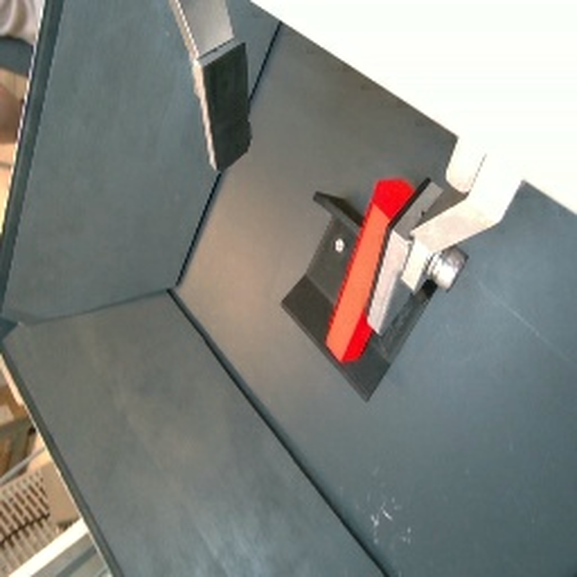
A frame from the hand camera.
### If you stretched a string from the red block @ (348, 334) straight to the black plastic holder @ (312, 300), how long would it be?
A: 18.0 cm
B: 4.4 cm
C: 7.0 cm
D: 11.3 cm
C: 7.0 cm

